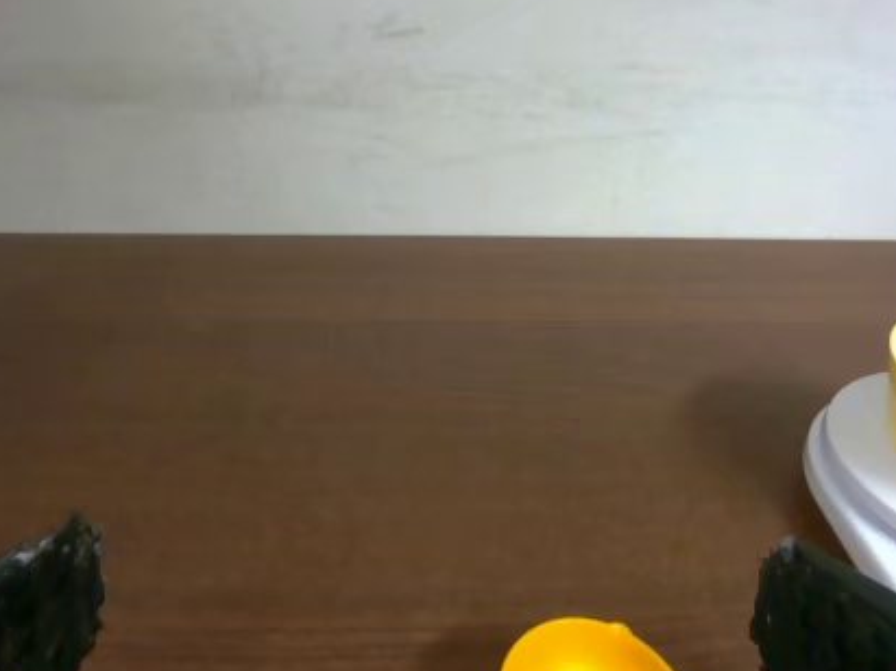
Can you tell me the distance from the gripper's fingers to the small yellow plastic scoop at <583, 669>? A rough figure will do.
Approximately 18cm.
